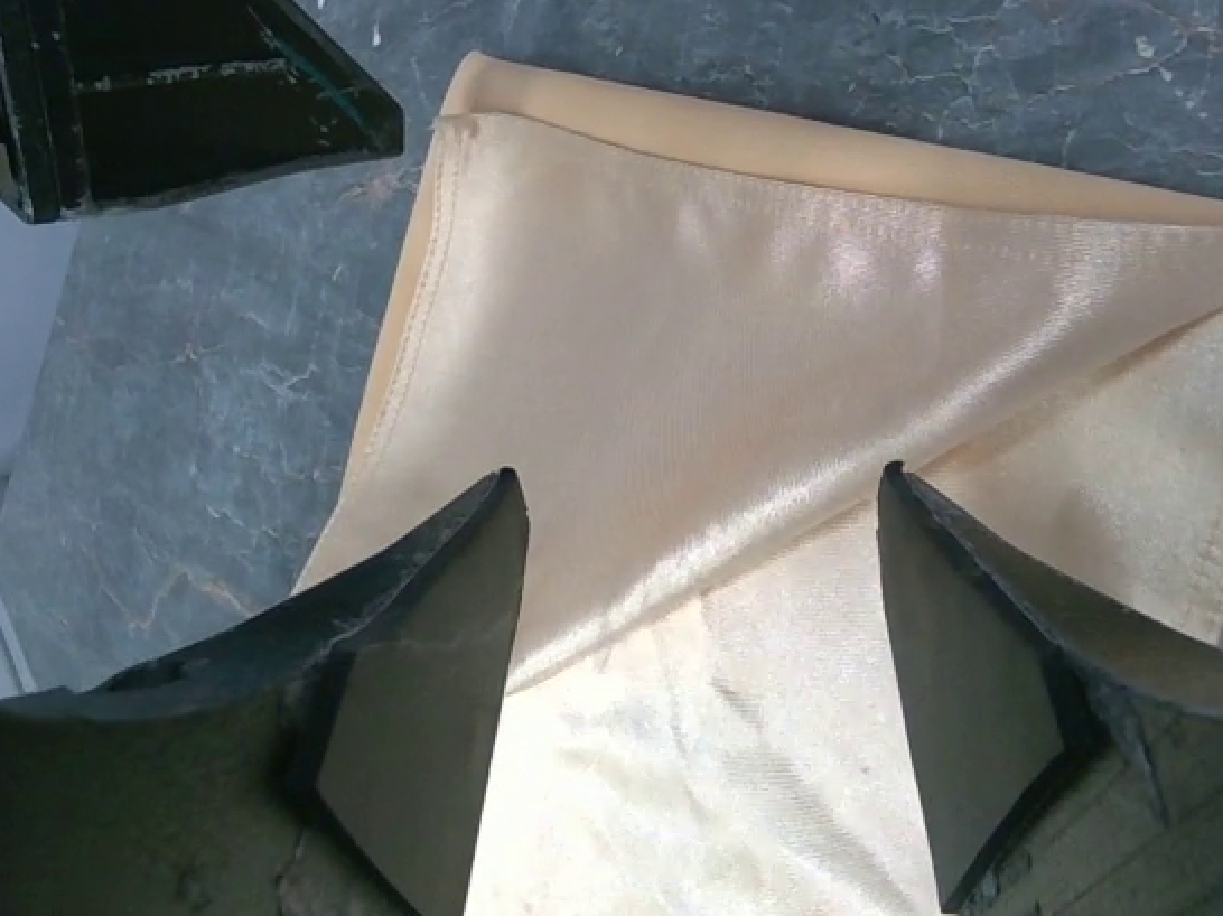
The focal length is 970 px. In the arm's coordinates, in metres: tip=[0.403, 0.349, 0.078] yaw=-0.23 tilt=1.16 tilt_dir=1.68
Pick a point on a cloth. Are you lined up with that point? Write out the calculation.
Cloth: pixel (738, 301)
Spot straight below the gripper: (894, 502)
Gap right in the image: about -0.038 m
Gap up in the image: about 0.048 m
Image right, in the arm's axes = (cos(yaw), sin(yaw)) = (cos(-0.23), sin(-0.23)) = (0.974, -0.228)
Image up, in the arm's axes = (-sin(yaw), cos(yaw)) = (0.228, 0.974)
Move = gap right * image right + gap up * image up = -0.038 * (0.974, -0.228) + 0.048 * (0.228, 0.974) = (-0.026, 0.055) m
New position = tip + move = (0.403, 0.349) + (-0.026, 0.055) = (0.377, 0.404) m
Length of the move = sqrt((-0.026)^2 + 0.055^2) = 0.061 m
Lined up (within 0.02 m)? 0.061 >= 0.02, so no
